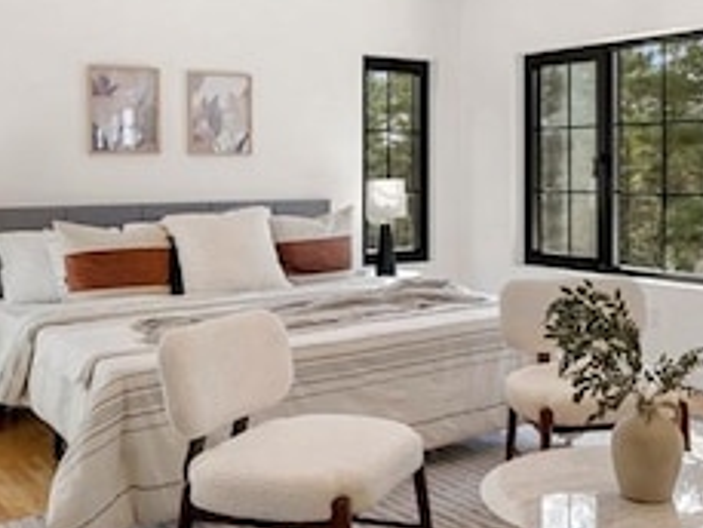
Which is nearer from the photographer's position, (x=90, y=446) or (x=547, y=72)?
(x=90, y=446)

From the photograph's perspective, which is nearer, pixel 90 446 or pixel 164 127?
pixel 90 446

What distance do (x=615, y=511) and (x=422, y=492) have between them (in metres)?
0.71

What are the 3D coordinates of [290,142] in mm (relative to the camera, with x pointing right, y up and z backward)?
(-344, 736, -5922)

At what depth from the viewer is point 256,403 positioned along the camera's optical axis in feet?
9.79

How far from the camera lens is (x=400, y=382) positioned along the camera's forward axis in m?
3.85

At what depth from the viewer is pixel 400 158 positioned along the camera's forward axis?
21.3ft

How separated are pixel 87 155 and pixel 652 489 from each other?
12.2 ft

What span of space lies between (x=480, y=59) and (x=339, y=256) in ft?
6.01

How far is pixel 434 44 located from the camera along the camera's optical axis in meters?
6.44

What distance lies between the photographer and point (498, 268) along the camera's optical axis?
6258 millimetres

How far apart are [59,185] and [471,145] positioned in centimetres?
261

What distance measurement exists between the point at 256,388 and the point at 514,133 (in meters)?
3.57

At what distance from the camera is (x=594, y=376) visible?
245cm

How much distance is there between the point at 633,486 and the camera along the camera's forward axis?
95.3 inches

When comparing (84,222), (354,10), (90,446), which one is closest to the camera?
(90,446)

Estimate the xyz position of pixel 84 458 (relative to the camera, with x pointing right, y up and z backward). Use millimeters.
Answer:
(-783, -578, -3144)

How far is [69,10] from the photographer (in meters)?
5.16

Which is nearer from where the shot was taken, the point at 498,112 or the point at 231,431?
the point at 231,431

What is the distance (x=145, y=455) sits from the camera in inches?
129

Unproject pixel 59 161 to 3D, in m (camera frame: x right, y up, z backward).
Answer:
(-1.45, 0.54, -5.18)

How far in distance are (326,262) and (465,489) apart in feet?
6.36

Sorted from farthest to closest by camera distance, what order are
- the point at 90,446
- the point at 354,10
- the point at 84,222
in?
1. the point at 354,10
2. the point at 84,222
3. the point at 90,446
